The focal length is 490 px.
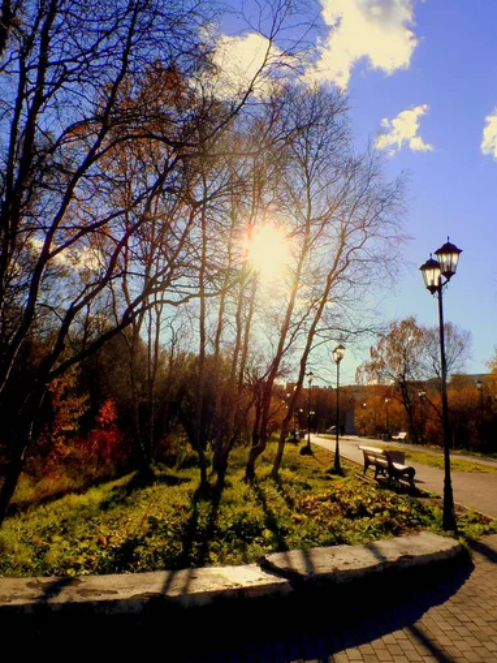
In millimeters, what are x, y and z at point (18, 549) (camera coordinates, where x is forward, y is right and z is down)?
(5827, -2662, 2517)

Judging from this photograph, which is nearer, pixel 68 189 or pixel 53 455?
pixel 68 189

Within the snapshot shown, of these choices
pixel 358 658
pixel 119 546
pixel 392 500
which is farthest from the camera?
pixel 392 500

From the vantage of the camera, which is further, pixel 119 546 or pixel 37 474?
pixel 37 474

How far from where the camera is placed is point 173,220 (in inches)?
253

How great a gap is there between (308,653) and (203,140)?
490 centimetres

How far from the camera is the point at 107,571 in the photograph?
16.6 feet

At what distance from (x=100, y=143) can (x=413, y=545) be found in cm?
601

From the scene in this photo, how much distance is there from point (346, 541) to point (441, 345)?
14.6ft

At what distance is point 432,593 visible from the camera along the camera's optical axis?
5100 mm

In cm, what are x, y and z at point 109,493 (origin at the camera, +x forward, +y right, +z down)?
(1343, -372, 433)

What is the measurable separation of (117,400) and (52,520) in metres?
17.9

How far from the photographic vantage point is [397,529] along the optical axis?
7.72 metres

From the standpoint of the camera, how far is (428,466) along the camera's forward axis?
2270 cm

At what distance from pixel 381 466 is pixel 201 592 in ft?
40.2

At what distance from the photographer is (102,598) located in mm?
3458

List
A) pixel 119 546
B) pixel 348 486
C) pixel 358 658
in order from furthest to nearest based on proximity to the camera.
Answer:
pixel 348 486 → pixel 119 546 → pixel 358 658

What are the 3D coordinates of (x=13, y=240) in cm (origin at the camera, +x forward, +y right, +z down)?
(598, -282, -110)

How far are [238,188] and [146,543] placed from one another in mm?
4550

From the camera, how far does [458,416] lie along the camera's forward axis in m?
50.4

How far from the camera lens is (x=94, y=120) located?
17.5 ft

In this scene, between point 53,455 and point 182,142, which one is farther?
point 53,455

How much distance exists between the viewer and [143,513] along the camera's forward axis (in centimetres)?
908
